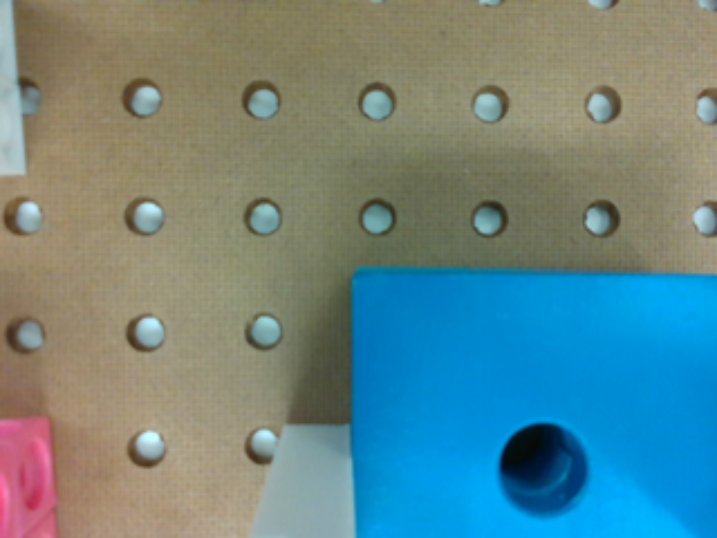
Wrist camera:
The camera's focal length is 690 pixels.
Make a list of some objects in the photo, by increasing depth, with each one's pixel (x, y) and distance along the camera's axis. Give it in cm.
blue plastic block: [489, 404], 11.9 cm
pink plastic block: [28, 487], 13.4 cm
white plastic piece: [12, 137], 13.8 cm
white plastic piece: [30, 335], 14.6 cm
white plastic piece: [28, 218], 14.6 cm
white plastic piece: [149, 216], 14.7 cm
white plastic piece: [149, 332], 14.7 cm
white plastic piece: [149, 444], 14.7 cm
white plastic piece: [263, 104], 14.8 cm
white plastic piece: [265, 218], 14.8 cm
white plastic piece: [263, 442], 14.8 cm
white plastic piece: [265, 332], 14.9 cm
white plastic piece: [377, 104], 14.9 cm
white plastic piece: [377, 218], 15.0 cm
white plastic piece: [599, 106], 15.2 cm

